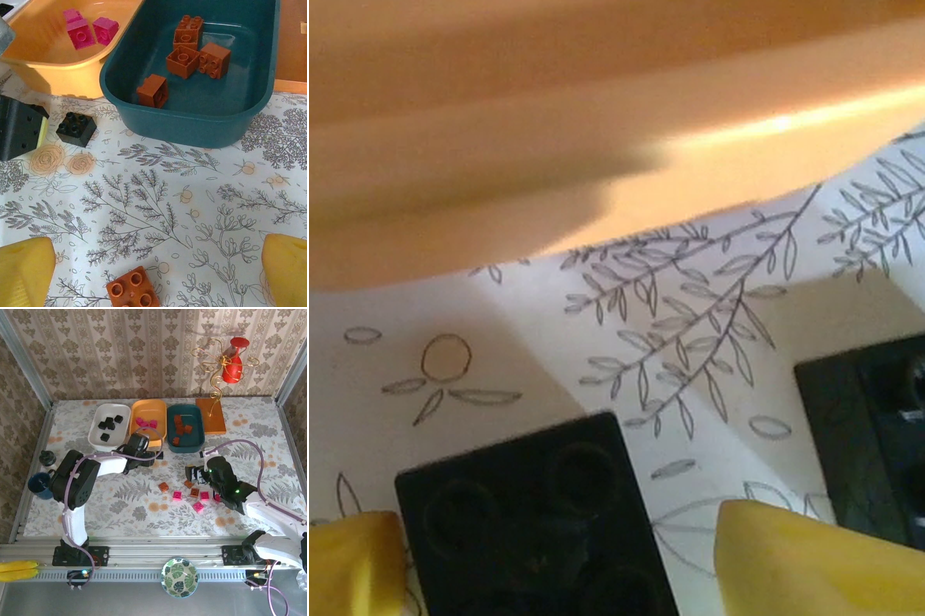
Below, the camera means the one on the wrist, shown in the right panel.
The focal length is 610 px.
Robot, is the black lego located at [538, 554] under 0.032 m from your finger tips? Yes
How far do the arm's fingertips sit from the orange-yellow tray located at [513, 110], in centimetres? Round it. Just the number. 7
